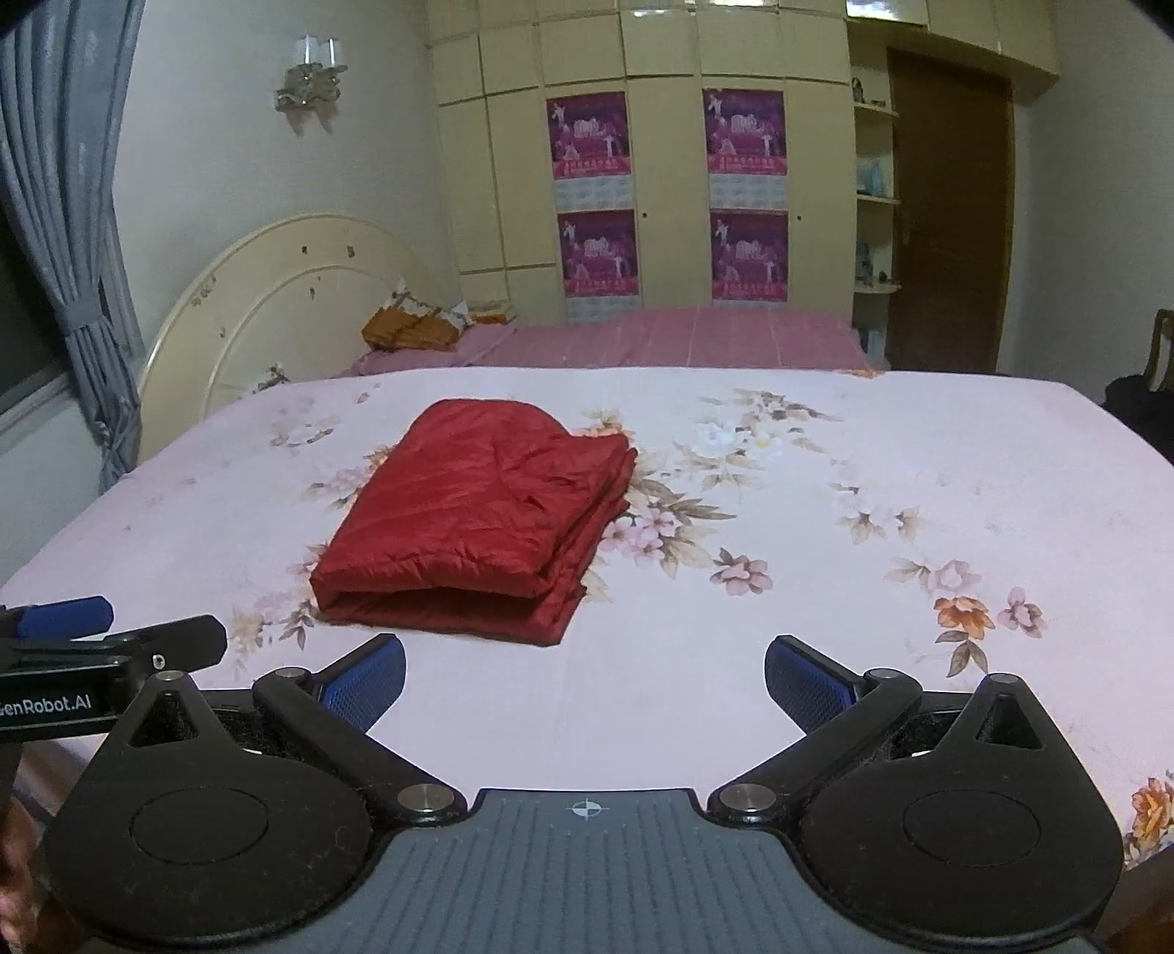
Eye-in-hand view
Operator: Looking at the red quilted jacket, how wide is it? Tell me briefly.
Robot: It's about 23.3 centimetres across.
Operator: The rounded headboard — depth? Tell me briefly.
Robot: 153.9 centimetres.
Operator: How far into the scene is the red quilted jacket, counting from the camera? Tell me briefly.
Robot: Around 42.1 centimetres.
